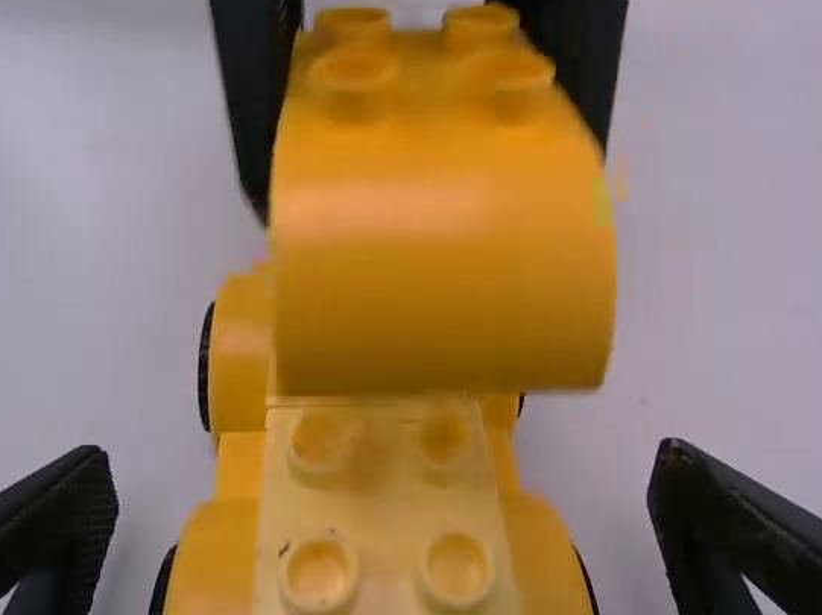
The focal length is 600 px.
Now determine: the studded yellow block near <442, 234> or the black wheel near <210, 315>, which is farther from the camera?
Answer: The black wheel
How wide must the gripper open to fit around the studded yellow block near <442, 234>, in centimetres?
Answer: 3.1 centimetres
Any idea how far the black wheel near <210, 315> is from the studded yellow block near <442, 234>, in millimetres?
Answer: 71 millimetres
